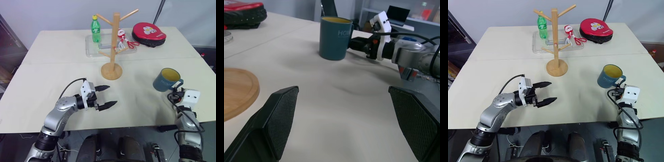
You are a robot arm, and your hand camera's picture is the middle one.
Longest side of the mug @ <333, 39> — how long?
11.7 centimeters.
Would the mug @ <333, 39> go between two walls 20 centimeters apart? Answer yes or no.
Yes
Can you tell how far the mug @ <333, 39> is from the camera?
Somewhere near 31.7 centimeters.
